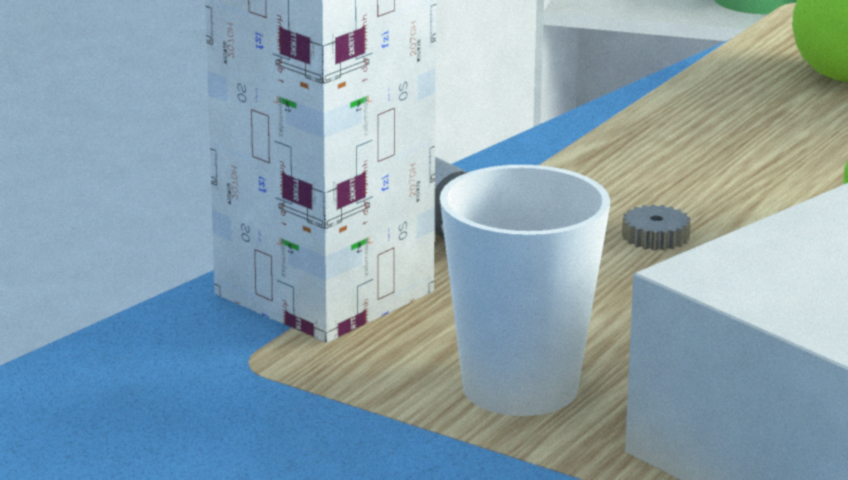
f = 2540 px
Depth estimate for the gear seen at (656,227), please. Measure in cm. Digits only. 119.2
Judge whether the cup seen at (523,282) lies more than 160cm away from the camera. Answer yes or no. No
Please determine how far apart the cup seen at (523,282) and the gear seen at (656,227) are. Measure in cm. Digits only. 19.5
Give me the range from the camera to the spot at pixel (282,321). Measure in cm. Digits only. 111.8
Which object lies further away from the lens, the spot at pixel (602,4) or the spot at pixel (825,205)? spot at pixel (602,4)
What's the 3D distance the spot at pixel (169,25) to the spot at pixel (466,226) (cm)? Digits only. 304.3
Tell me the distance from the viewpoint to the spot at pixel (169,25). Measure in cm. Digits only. 400.5
